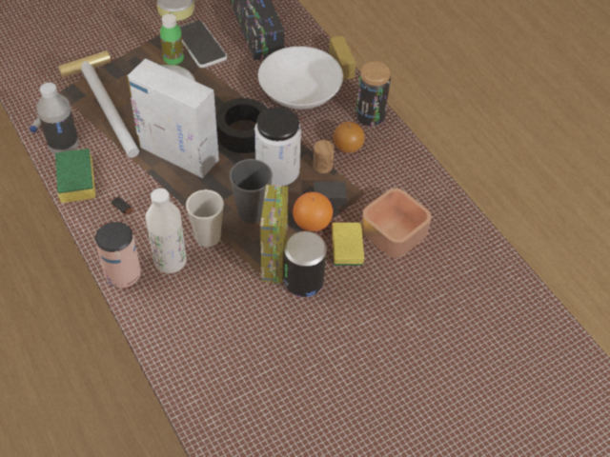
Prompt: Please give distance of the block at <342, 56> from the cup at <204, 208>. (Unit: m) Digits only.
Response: 0.51

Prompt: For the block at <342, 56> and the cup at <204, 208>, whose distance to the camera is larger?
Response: block

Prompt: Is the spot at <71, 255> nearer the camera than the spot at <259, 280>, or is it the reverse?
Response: spot at <259, 280>

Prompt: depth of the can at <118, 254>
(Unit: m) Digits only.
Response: 1.58

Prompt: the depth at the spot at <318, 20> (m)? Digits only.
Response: 3.24

